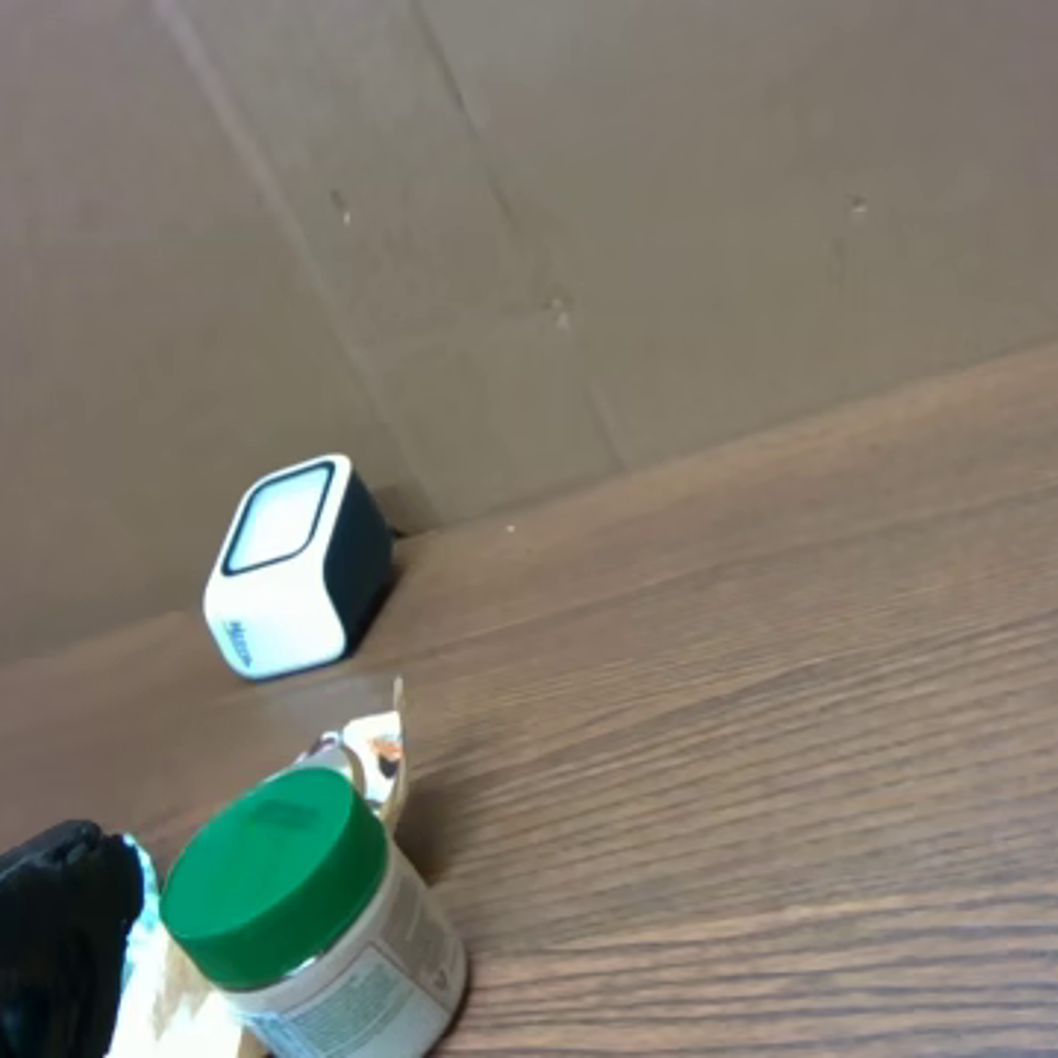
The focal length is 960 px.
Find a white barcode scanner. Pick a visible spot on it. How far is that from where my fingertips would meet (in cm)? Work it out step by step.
Where the fingertips would meet: at (621, 875), depth ≈ 9.5 cm
White barcode scanner: at (301, 568), depth ≈ 56.2 cm
Ahead = object depth − fingertip depth = 56.2 − 9.5 = 46.7 cm
Right of the fingertips ≈ -19.0 cm
Down from the fingertips ≈ -0.9 cm
Straight-line distance = √(ahead² + right² + down²) = √(46.7² + (-19.0)² + (-0.9)²) = 50.4 cm
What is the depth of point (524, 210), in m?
0.58
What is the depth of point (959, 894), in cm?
28.2
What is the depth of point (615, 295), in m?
0.60
